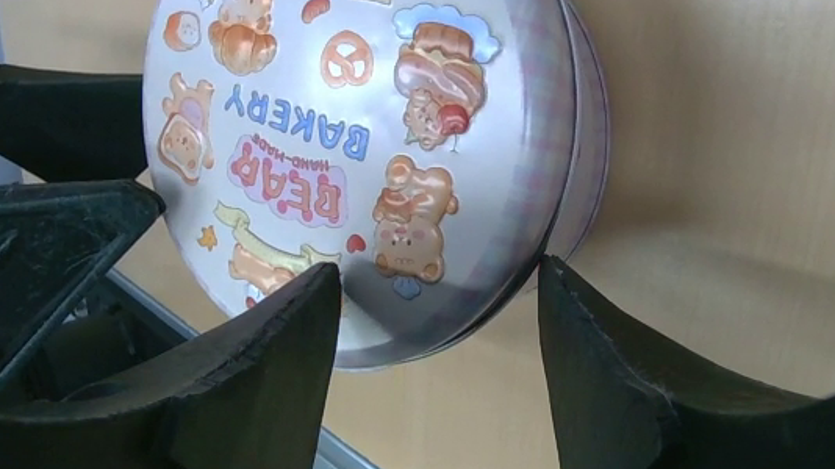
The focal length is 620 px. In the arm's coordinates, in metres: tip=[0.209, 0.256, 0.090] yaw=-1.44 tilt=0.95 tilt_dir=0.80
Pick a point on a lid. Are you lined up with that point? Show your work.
Lid: pixel (360, 75)
Where the gripper would land if lowered vertically: (438, 273)
Gap right in the image ≈ -0.012 m
Gap up in the image ≈ 0.047 m
Image right, in the arm's axes = (cos(yaw), sin(yaw)) = (cos(-1.44), sin(-1.44)) = (0.130, -0.991)
Image up, in the arm's axes = (-sin(yaw), cos(yaw)) = (0.991, 0.130)
Move = gap right · image right + gap up · image up = -0.012 · (0.130, -0.991) + 0.047 · (0.991, 0.130) = (0.045, 0.018) m
Goal = tip + move = (0.209, 0.256) + (0.045, 0.018) = (0.254, 0.274) m
Length of the move = √(0.045² + 0.018²) = 0.048 m
Lined up (within 0.02 m)? 0.048 ≥ 0.02, so no
